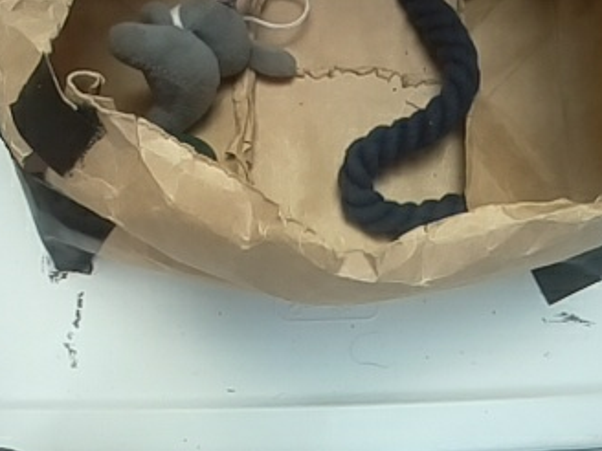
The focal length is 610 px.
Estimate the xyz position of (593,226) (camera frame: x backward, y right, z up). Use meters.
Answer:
(-0.174, 0.082, 0.000)

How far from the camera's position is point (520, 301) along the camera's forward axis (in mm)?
290

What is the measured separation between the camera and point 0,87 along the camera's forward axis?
0.184m

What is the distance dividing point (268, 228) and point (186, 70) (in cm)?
12.8

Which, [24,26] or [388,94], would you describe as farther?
[388,94]

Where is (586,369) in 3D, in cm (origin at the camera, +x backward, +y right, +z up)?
(-28.4, 13.5, -6.7)

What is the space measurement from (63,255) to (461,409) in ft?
0.652

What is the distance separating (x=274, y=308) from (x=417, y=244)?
0.134m

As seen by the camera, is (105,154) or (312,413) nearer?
(105,154)

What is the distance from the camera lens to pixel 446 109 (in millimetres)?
285

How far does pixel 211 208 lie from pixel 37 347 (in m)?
0.161

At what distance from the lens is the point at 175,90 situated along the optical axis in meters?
0.267

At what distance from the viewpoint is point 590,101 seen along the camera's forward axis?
0.981 feet

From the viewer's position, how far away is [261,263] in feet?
0.562

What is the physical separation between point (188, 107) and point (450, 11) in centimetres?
13.0

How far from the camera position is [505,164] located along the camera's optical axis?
0.294 meters

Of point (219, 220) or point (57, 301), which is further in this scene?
point (57, 301)

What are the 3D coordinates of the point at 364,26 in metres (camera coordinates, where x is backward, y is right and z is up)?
(-0.316, 0.032, 0.100)

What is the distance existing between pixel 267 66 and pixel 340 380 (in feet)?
0.502

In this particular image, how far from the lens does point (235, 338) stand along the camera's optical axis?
0.923 ft

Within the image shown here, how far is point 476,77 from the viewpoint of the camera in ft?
0.947
